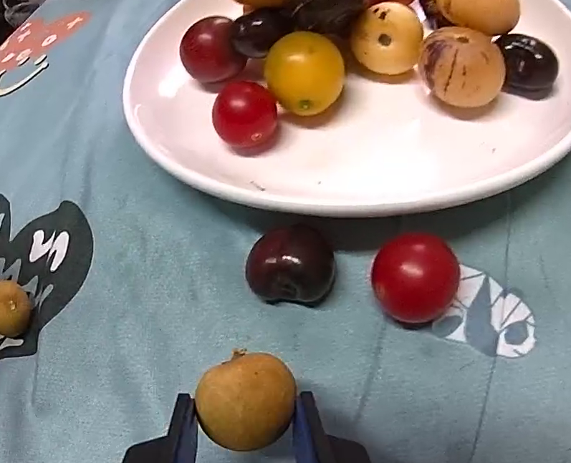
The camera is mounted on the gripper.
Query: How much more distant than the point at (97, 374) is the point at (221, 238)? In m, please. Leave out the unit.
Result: 0.025
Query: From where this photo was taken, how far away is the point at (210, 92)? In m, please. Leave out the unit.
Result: 0.241
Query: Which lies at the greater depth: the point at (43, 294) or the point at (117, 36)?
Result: point at (117, 36)
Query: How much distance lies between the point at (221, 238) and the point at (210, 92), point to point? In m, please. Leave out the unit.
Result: 0.100
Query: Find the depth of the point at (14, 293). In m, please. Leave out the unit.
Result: 0.179
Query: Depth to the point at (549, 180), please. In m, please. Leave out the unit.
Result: 0.171
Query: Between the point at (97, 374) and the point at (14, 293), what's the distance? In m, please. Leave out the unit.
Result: 0.062
